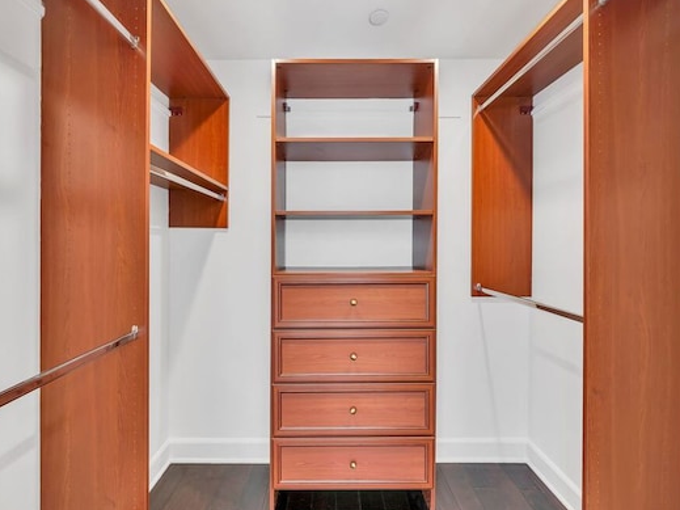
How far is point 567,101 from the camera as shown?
2.07 metres

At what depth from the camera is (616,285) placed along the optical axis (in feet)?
4.45

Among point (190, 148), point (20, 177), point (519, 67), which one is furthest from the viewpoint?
point (190, 148)

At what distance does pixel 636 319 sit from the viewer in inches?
53.5

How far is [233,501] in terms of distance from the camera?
2.22 meters

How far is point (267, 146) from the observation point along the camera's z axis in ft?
8.44

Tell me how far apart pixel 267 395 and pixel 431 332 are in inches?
42.1

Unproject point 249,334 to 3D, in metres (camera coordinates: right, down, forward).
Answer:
(-0.50, 0.44, 2.61)

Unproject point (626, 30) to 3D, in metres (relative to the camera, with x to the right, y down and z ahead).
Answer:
(0.85, -0.66, 1.34)

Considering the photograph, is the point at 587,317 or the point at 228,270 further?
the point at 228,270

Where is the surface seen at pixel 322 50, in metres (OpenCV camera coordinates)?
(-0.09, -1.04, 2.38)

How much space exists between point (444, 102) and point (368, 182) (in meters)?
0.60

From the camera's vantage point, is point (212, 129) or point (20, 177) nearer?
point (20, 177)

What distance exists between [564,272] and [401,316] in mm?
781

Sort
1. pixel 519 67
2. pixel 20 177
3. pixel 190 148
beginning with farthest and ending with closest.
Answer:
pixel 190 148 > pixel 519 67 > pixel 20 177

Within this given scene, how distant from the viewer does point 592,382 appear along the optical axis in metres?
1.35

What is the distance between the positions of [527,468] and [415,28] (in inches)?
91.2

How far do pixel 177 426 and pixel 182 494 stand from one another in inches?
16.7

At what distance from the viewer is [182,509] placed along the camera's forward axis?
7.11 ft

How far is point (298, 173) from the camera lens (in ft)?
8.49

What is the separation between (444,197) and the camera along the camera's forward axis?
2.56m

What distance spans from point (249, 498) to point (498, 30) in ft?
8.24
